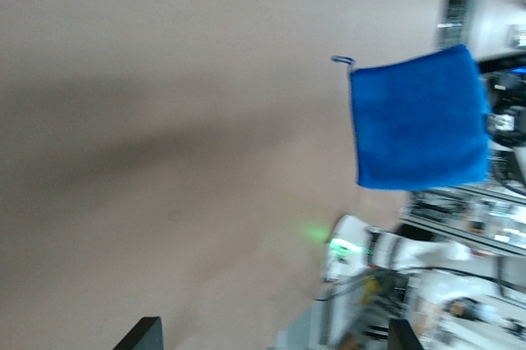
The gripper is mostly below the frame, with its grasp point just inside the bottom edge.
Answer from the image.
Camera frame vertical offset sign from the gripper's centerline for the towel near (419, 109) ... up
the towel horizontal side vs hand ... right
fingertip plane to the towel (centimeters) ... 30
